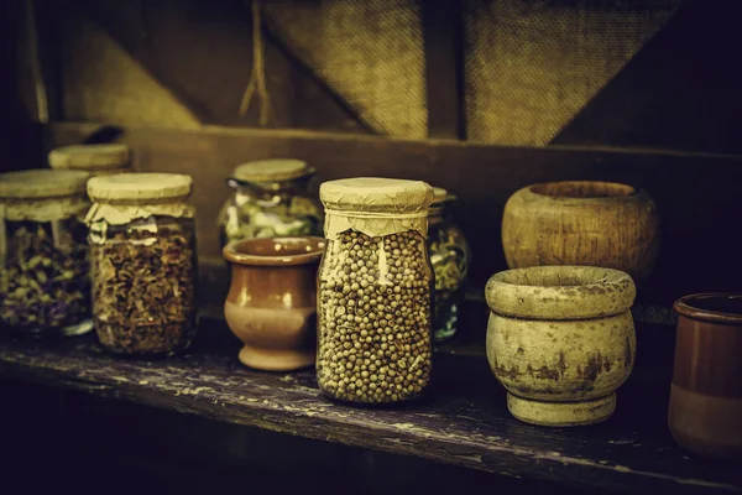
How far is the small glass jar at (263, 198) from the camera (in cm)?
126.4
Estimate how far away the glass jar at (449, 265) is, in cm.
119.6
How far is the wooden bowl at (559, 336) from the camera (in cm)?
103.9
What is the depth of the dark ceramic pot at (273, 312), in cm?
116.7
